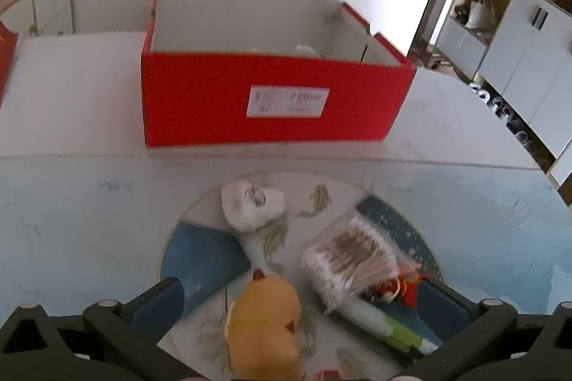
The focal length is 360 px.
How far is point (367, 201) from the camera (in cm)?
35.7
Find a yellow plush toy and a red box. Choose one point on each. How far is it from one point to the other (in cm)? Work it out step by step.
Yellow plush toy: at (264, 319), depth ≈ 20.2 cm
Red box: at (276, 104), depth ≈ 34.6 cm
Gap in the image plane ≈ 16.0 cm
Depth gap = 34.6 − 20.2 = 14.4 cm
Straight-line distance = √(gap in the image plane² + depth gap²) = √(16.0² + 14.4²) = 21.5 cm
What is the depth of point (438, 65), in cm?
255.0
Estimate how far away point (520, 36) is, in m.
1.952
